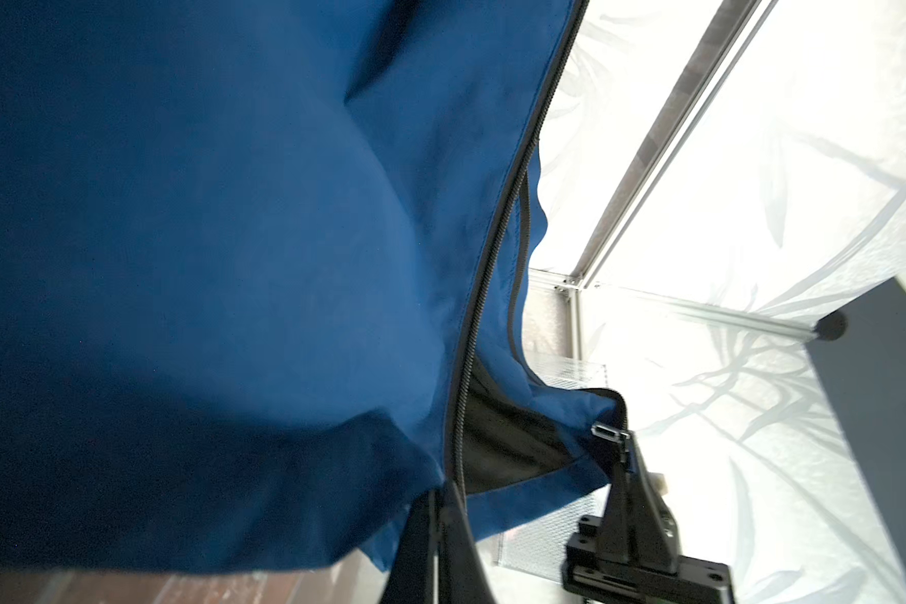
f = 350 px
the metal slider at (607, 431) offset left or right (centimeters; use signs: + is right): 13.2
the metal slider at (607, 431) camera distance (centimeters): 25.2
